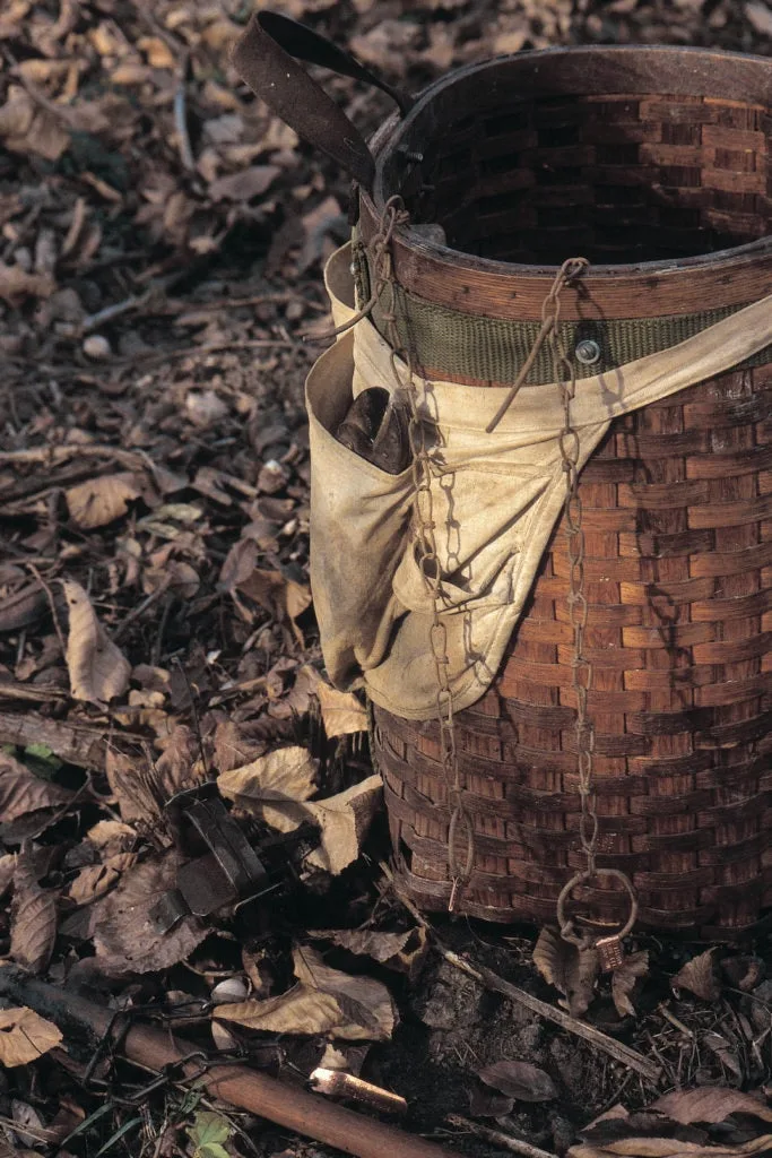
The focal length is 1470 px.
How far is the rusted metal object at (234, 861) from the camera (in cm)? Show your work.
Edge pixels: (215, 783), (215, 921)
Physical size ≈ 22.6 cm
Size in pixels = 921 − 783 = 138 px
Depth = focal length × physical size ÷ size in pixels = 1470 × 22.6 ÷ 138 = 240.7 cm
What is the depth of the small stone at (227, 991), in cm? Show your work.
Edge pixels: (212, 991), (249, 991)
Physical size ≈ 6.1 cm
Size in pixels = 249 − 212 = 37 px
Depth = focal length × physical size ÷ size in pixels = 1470 × 6.1 ÷ 37 = 242.4 cm
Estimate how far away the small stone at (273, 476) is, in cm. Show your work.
Edge pixels: (279, 462), (264, 493)
Physical size ≈ 7.9 cm
Size in pixels = √((279 − 264)² + (493 − 462)²) = 34 px
Depth = focal length × physical size ÷ size in pixels = 1470 × 7.9 ÷ 34 = 341.6 cm
